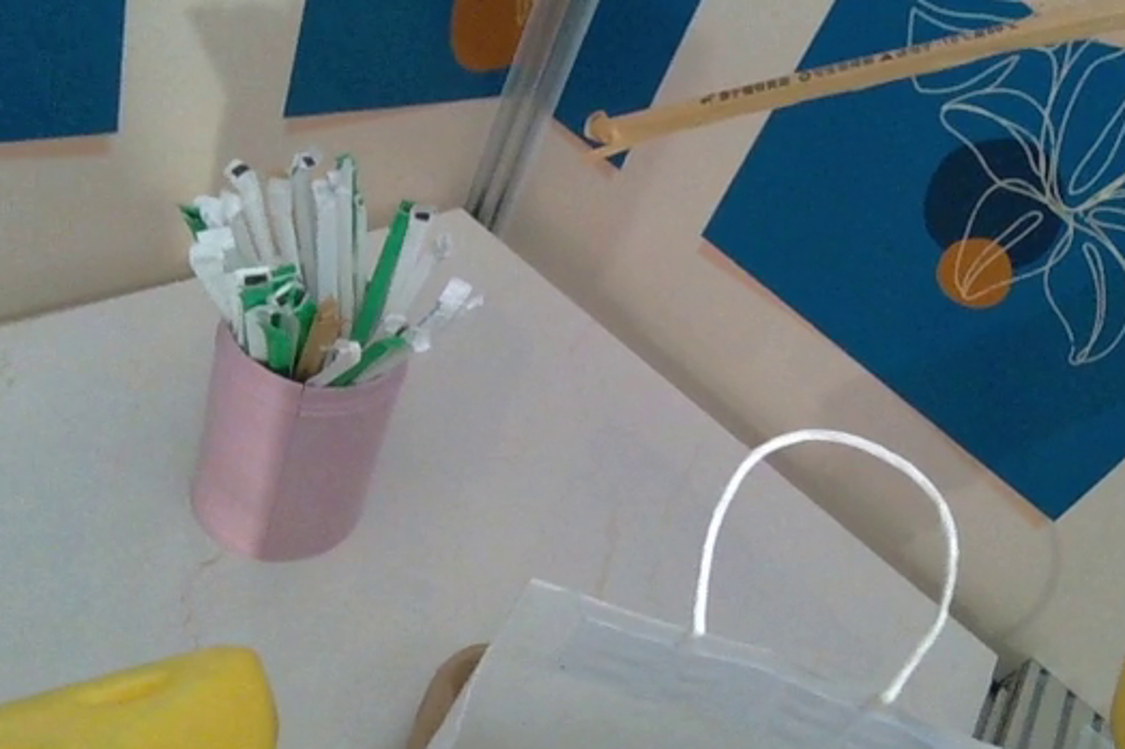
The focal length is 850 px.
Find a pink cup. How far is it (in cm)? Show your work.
Location: (290, 460)
Edges: (202, 435), (373, 463)
Size in pixels = sqrt((373 - 202)^2 + (463 - 435)^2) = 173 px
True size ≈ 9.6 cm
Depth = focal length * true size / size in pixels = 850 * 9.6 / 173 = 47.2 cm
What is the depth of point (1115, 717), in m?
0.094
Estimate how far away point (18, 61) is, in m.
0.484
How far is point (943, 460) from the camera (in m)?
0.773
